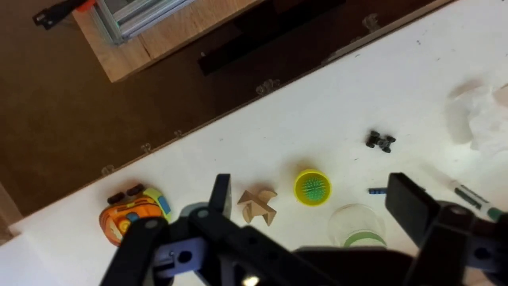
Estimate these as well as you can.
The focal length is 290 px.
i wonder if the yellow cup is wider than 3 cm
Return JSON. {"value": true}
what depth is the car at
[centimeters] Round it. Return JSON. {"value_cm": 47}
